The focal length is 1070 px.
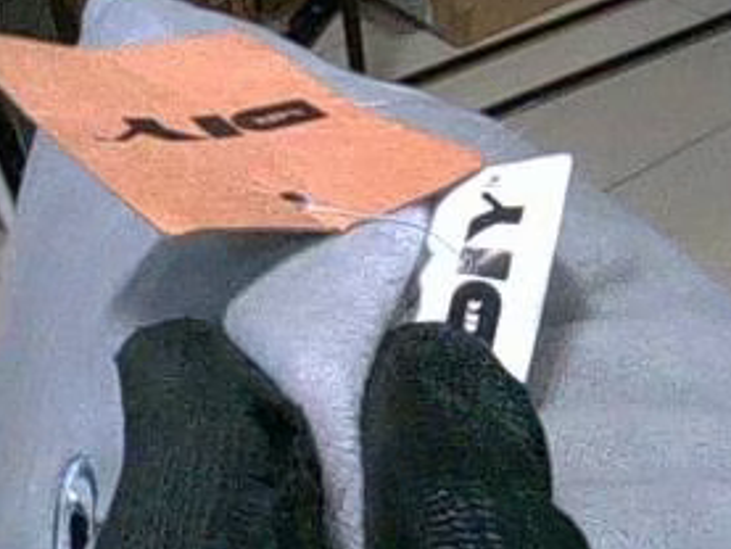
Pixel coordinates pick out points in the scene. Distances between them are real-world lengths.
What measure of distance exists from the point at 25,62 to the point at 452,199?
52 millimetres

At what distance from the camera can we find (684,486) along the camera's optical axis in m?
0.132

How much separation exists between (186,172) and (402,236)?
0.078ft

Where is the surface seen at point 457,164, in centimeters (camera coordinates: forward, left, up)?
(12.7, -1.0, 1.3)

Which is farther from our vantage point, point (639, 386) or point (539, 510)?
point (639, 386)

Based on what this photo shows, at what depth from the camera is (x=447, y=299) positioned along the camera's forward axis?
0.109 m

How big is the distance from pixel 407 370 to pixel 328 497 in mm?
11

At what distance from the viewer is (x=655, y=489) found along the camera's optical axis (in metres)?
0.131

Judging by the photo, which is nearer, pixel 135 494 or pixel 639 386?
pixel 135 494

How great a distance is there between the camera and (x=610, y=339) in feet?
0.472

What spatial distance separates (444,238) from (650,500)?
0.041 m

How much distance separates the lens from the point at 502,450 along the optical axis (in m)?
0.074

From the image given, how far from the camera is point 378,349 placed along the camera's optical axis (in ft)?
0.302

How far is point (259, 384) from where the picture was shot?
80 mm

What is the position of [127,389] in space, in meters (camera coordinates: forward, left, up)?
(0.083, 0.019, -0.009)

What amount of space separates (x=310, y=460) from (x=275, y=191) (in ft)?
0.133

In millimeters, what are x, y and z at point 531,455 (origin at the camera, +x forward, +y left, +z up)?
(76, -11, -12)

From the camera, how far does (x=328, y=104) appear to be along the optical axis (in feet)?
0.442

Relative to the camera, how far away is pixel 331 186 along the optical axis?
0.118m
